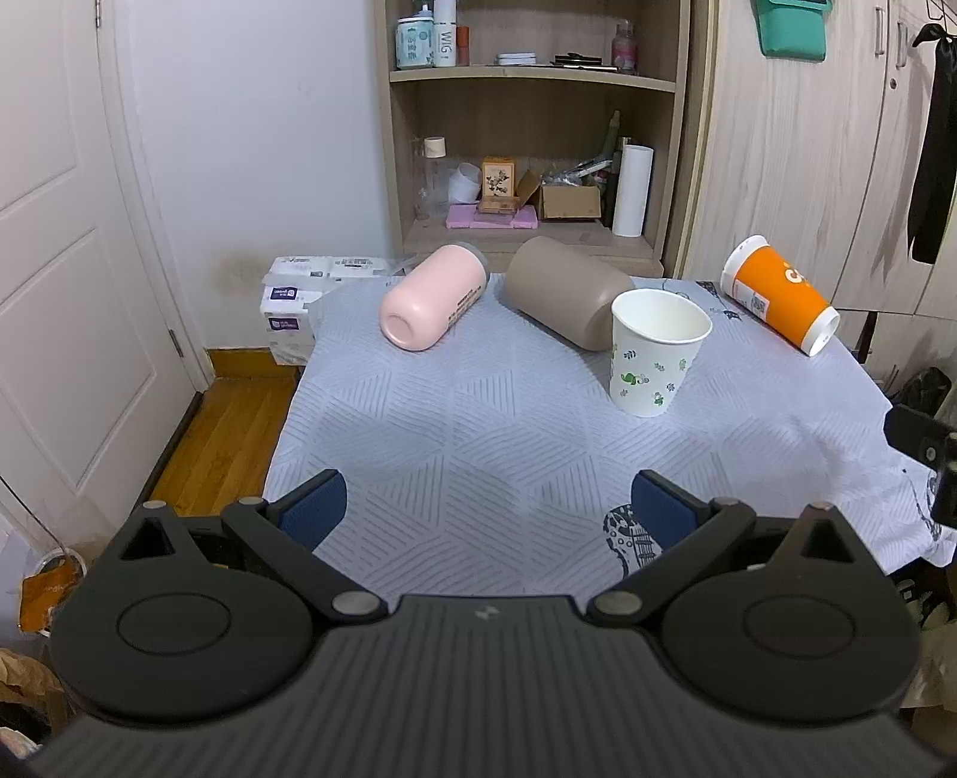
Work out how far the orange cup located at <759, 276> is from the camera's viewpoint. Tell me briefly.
Looks like 40.9 centimeters.
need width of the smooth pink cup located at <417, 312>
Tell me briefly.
About 5.7 centimeters.
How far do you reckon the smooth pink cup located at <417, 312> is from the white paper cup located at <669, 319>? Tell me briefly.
Roughly 20.0 centimeters.
